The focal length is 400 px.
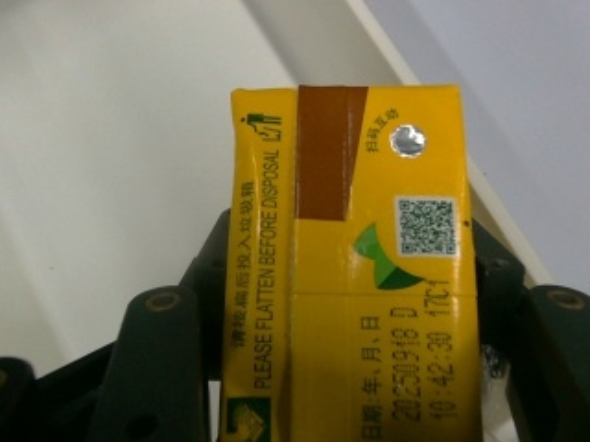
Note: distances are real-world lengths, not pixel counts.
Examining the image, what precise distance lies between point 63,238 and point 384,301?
19.9 cm

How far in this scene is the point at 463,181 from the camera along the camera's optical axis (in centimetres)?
7.3

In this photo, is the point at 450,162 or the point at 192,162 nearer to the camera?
the point at 450,162

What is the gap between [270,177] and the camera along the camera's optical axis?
0.078m

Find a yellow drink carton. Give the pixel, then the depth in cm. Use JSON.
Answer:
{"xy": [347, 267], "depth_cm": 7.2}

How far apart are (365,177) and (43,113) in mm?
220

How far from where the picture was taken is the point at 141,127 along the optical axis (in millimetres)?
218

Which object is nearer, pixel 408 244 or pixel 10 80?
pixel 408 244

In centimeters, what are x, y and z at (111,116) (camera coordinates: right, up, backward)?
(-9.8, 5.6, -22.1)

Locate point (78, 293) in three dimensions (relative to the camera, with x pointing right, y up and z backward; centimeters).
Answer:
(-11.0, -3.7, -21.0)

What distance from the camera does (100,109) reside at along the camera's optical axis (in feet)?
0.729

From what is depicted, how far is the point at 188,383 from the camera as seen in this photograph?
0.178 ft

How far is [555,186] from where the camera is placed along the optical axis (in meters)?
0.188

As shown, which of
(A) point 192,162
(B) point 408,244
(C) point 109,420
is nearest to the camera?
(C) point 109,420

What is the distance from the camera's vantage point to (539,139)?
0.192 metres

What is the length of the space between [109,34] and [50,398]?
8.63 inches

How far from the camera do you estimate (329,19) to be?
0.212 m

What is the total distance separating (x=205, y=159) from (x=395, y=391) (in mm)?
168
